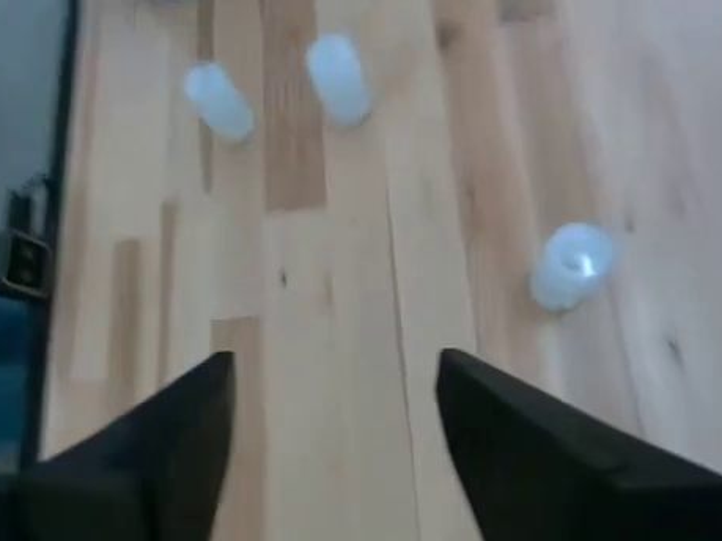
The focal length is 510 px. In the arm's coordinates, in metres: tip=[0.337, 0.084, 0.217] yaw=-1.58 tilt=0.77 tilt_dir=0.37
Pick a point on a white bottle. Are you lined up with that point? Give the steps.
White bottle: at (576, 261)
Where the gripper would land if it went straight down: (435, 435)
Error right in the picture ≈ 0.080 m
Error up in the picture ≈ 0.077 m
Picture right, in the arm's axes = (cos(yaw), sin(yaw)) = (cos(-1.58), sin(-1.58)) = (-0.009, -1.000)
Picture up, in the arm's axes = (-sin(yaw), cos(yaw)) = (1.000, -0.009)
Move = error right × picture right + error up × picture up = 0.080 × (-0.009, -1.000) + 0.077 × (1.000, -0.009) = (0.076, -0.081) m
New position = tip + move = (0.337, 0.084) + (0.076, -0.081) = (0.413, 0.003) m
Distance to move = √(0.076² + (-0.081)²) = 0.111 m
Lined up (within 0.02 m)? 0.111 ≥ 0.02, so no
